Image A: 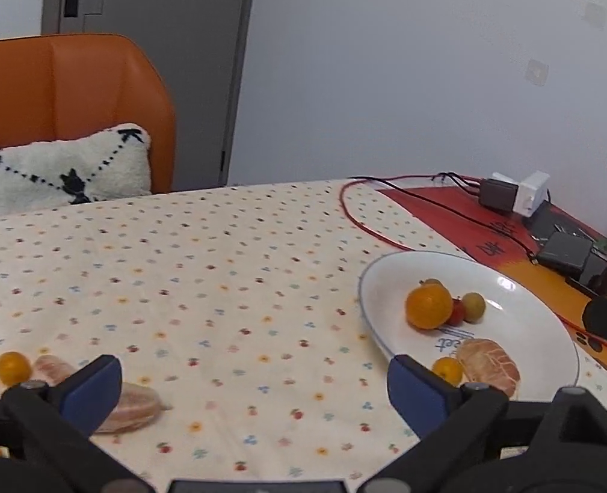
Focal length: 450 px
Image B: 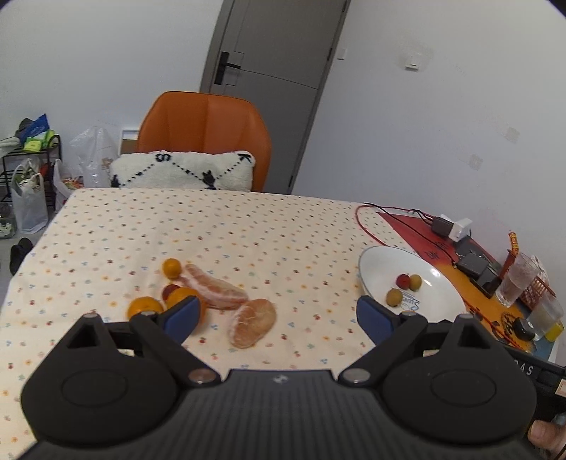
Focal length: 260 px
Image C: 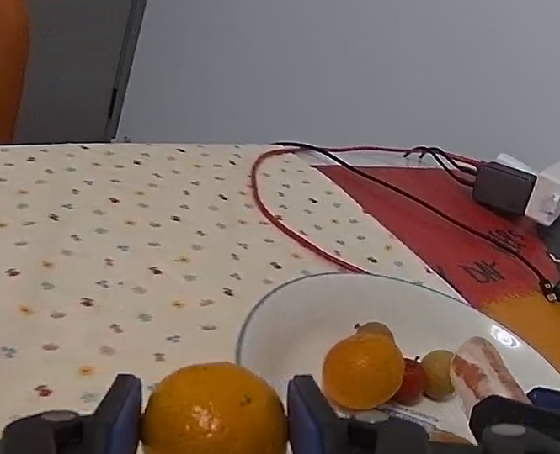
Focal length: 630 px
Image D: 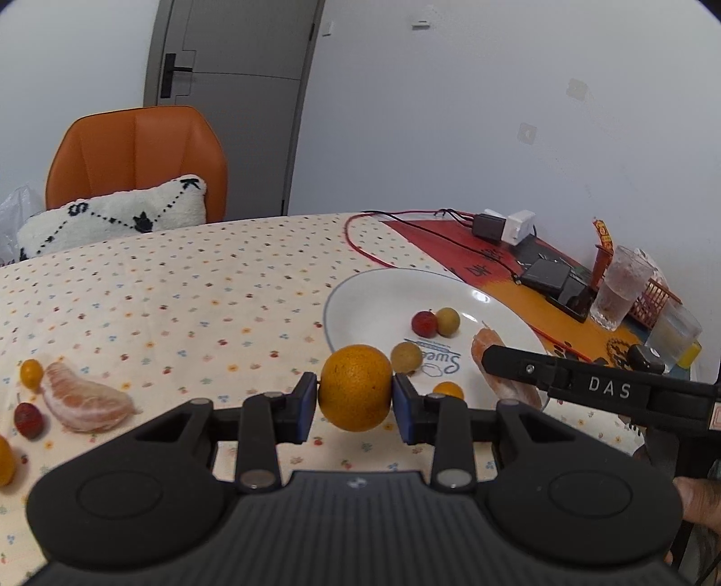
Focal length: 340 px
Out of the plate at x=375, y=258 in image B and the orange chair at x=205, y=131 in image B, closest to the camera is the plate.
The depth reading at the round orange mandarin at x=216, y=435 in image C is 13.0 cm.
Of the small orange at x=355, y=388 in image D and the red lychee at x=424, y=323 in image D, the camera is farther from the red lychee.
